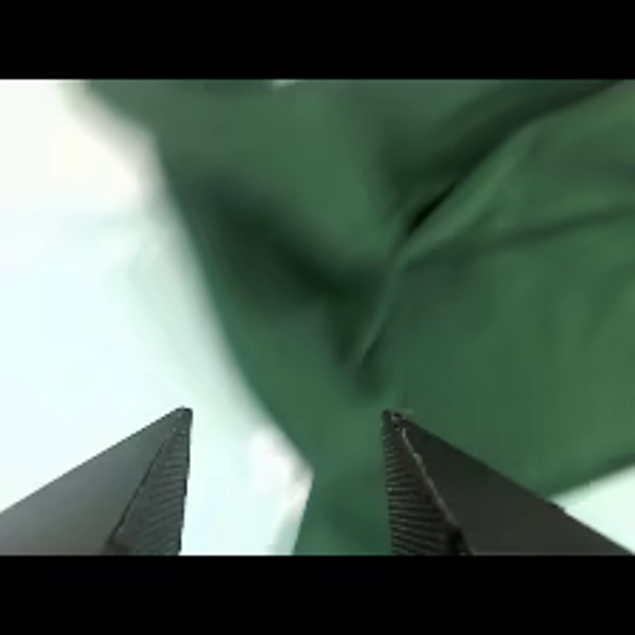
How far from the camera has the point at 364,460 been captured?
1.198 feet

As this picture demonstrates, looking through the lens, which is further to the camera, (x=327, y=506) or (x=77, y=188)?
(x=327, y=506)

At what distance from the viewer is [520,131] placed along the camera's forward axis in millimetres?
328

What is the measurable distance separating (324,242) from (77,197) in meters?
0.110

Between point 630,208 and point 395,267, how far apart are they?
14.0cm

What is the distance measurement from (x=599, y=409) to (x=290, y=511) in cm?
19.6

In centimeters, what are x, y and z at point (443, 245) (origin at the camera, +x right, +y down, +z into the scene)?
(7.3, -4.1, 33.6)

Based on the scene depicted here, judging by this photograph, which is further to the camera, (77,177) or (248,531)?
(248,531)

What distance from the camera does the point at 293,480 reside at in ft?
1.162

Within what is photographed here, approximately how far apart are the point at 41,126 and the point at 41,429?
0.130 meters

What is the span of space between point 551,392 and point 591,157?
132 millimetres

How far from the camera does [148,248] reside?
290 mm

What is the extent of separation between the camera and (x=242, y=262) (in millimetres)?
306

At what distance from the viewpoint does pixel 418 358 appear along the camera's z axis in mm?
354

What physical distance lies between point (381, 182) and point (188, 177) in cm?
8.9

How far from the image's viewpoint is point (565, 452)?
41.0 cm

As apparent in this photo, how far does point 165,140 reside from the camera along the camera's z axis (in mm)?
279

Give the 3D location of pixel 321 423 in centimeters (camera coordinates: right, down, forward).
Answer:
(1.3, 4.9, 34.8)

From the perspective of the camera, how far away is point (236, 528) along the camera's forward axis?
35.5cm

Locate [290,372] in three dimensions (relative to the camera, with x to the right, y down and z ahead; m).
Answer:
(-0.003, 0.022, 0.332)

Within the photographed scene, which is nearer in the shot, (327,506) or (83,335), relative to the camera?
(83,335)
